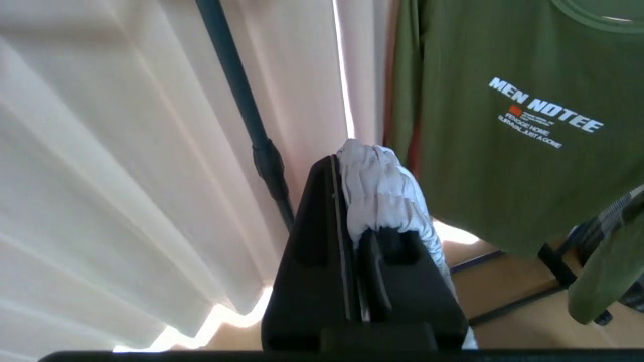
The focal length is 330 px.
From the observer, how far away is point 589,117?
0.43 m

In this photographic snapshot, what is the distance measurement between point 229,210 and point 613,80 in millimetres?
682

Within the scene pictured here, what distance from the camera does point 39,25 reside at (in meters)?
0.35

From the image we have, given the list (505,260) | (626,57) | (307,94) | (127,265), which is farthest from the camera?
(505,260)

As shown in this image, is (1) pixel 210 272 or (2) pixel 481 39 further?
(1) pixel 210 272

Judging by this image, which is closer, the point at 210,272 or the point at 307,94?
the point at 307,94

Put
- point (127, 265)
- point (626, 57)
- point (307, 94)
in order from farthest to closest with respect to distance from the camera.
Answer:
point (127, 265) > point (307, 94) > point (626, 57)

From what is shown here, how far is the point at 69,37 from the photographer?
37.2 cm

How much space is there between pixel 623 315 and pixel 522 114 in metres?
0.86

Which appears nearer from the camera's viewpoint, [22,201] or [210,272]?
[22,201]

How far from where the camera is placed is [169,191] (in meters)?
0.58

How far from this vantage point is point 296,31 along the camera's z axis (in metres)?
0.42

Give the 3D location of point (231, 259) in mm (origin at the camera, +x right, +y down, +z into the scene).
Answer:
(-226, 206, 839)

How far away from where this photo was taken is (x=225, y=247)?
793 mm

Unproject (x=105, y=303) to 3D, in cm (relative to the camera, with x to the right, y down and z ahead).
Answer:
(-51.2, 29.5, 77.4)

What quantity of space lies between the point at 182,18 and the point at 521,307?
113.4 centimetres

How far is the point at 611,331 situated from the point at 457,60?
0.95 metres

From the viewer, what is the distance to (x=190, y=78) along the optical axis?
44.7 cm

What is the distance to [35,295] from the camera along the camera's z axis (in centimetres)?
66.1

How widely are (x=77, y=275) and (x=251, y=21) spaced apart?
624 millimetres

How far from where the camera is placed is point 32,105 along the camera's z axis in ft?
1.29

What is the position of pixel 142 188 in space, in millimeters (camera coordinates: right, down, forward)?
(-297, 15, 546)

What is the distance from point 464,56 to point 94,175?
58.9cm
